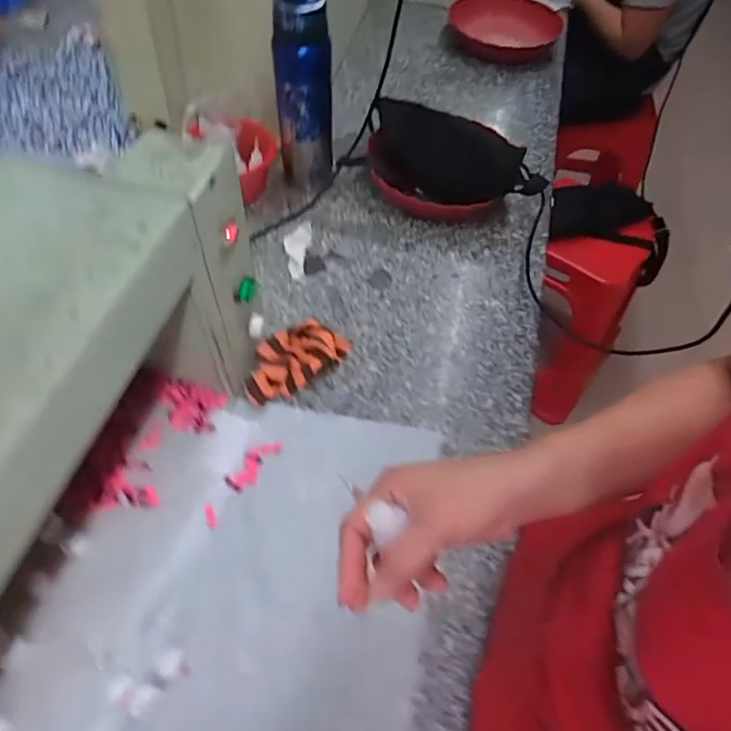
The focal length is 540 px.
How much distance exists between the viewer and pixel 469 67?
3.744ft

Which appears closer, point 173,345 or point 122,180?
point 122,180

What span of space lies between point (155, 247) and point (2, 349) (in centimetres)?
12.7

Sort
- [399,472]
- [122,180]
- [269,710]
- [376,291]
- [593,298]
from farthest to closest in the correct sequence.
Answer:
[593,298], [376,291], [269,710], [122,180], [399,472]

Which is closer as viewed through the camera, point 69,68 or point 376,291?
point 376,291

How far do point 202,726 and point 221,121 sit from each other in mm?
796

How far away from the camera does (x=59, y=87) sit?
3.357 feet

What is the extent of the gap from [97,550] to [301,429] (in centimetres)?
24.1

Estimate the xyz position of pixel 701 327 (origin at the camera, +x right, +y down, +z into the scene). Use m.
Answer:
(0.918, -0.103, 1.474)

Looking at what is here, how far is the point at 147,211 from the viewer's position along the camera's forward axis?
16.39 inches

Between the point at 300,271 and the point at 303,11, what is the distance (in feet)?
1.06

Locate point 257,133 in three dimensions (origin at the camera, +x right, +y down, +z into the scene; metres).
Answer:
(-0.179, -0.384, 0.891)

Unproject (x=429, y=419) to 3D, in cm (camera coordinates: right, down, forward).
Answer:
(7.9, 6.7, 66.1)

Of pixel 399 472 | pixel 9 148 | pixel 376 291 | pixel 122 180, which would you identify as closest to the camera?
pixel 399 472

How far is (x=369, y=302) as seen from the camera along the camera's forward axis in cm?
75.9

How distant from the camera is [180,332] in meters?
0.54

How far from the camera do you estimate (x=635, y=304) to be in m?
1.53

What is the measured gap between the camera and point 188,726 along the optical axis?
465mm

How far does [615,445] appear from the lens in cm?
33.5

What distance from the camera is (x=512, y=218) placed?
87.4 cm

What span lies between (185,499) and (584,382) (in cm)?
114.2

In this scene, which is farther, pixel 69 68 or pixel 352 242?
pixel 69 68

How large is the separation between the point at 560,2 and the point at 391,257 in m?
0.97
